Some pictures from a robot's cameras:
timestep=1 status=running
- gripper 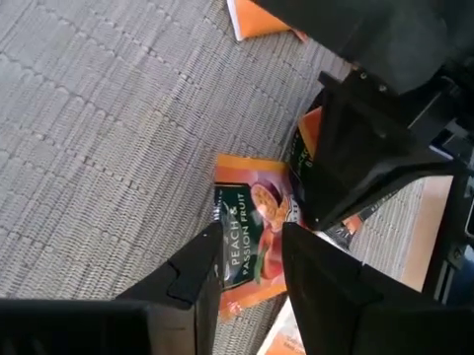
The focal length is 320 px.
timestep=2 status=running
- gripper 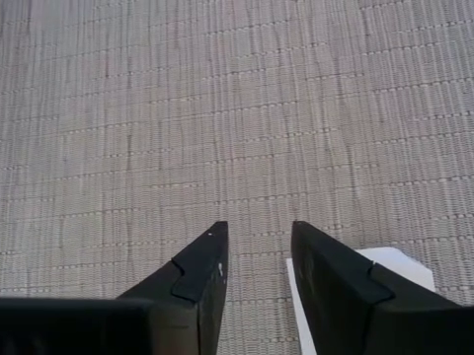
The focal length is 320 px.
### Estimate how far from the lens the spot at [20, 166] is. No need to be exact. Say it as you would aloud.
twenty centimetres

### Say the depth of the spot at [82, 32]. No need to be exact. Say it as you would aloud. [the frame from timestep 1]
twelve centimetres

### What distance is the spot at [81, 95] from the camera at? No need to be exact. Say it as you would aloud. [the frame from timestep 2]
twenty-one centimetres

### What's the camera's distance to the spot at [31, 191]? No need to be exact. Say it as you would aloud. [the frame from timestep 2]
twenty centimetres

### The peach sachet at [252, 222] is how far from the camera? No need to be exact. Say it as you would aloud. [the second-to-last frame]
fifteen centimetres

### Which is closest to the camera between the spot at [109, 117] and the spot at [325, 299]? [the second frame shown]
the spot at [325, 299]

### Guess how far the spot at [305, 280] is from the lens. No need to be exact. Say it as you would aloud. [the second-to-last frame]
eight centimetres

